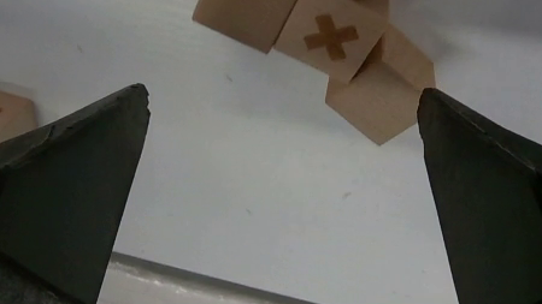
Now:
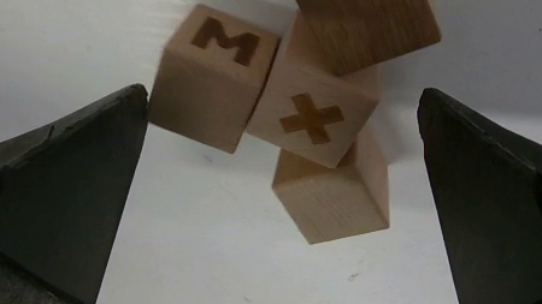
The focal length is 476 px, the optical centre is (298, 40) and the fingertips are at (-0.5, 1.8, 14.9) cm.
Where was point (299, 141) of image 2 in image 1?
[319, 57]
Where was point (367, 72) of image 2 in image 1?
out of view
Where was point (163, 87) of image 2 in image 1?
out of view
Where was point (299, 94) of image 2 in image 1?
[322, 14]
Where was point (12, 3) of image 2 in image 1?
out of view
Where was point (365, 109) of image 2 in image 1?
[378, 30]
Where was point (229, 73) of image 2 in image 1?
out of view
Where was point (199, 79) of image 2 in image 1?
out of view
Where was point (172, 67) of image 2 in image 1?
out of view
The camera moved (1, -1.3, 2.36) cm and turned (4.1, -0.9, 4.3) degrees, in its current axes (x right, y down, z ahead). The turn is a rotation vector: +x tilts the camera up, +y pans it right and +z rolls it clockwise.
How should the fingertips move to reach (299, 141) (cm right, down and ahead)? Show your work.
Same point in image 1: (319, 57)
Lens distortion: small
Corrected for the turn = (319, 57) rotated by (-4.1, 0.9, -4.3) degrees = (329, 89)
Shift in y = 89 − 141 = -52 px
Pixels from centre = 89 − 40 = 49 px
Depth = (focal length × move down − pixels from centre × move ahead) ÷ shift = (476 × (-1.3) − 49 × 2.36) ÷ (-52) = (-618.8 − 115.64) ÷ (-52) = -734.44 ÷ (-52) = 14.1 cm
Right of the camera = (x − centre x) × depth ÷ focal length = (299 − 298) × 14.1 ÷ 476 = 0.0 cm
Down from the camera = (y − centre y) × depth ÷ focal length = (141 − 40) × 14.1 ÷ 476 = 3.0 cm
From the fingertips = (right, down, depth) − fingertips = (0.0, 3.0, 14.1) − (-0.5, 1.8, 14.9) = (0.5, 1.2, -0.8) cm
Would the fingertips close on that exact spot? yes
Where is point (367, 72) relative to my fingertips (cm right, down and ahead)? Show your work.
Same point in image 1: out of view, so can't triangulate
Depth ≈ 13.4 cm
Right of the camera = (x − centre x) × depth ÷ focal length = (367 − 298) × 13.4 ÷ 476 = 1.9 cm
Down from the camera = (y − centre y) × depth ÷ focal length = (72 − 40) × 13.4 ÷ 476 = 0.9 cm
From the fingertips = (right, down, depth) − fingertips = (1.9, 0.9, 13.4) − (-0.5, 1.8, 14.9) = (2.4, -0.9, -1.5) cm
Would the fingertips close on that exact spot? maybe
